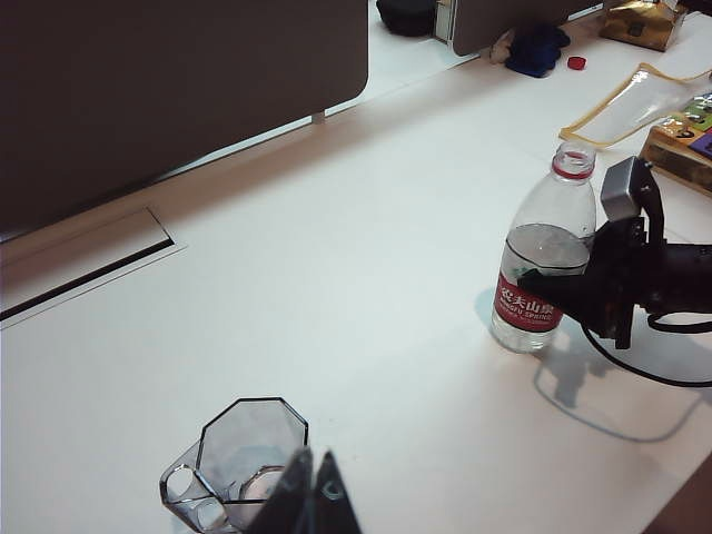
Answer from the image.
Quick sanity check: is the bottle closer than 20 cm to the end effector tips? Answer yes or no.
No
